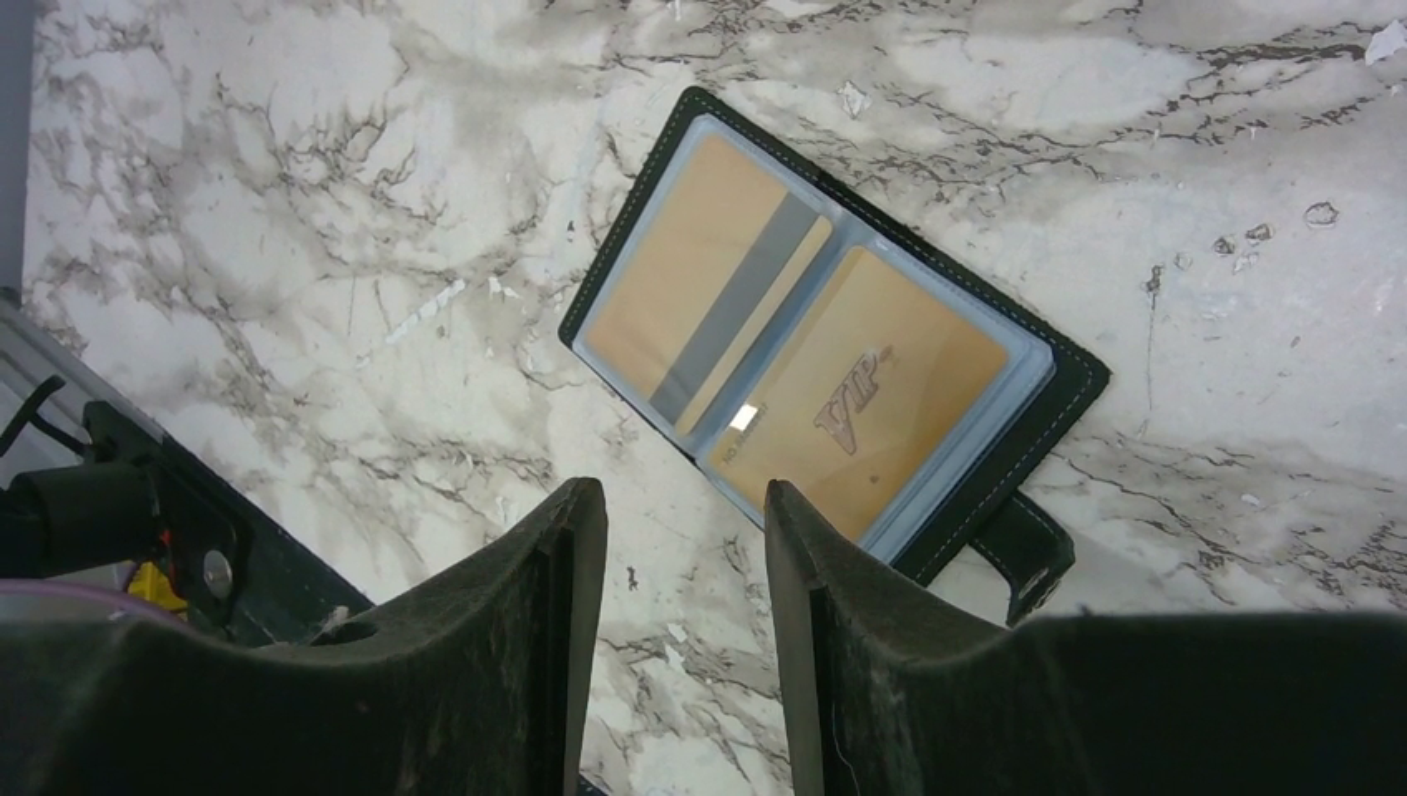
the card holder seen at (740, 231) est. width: 9.9 cm
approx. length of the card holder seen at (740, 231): 17.6 cm
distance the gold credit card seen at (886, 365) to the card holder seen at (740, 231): 6.3 cm
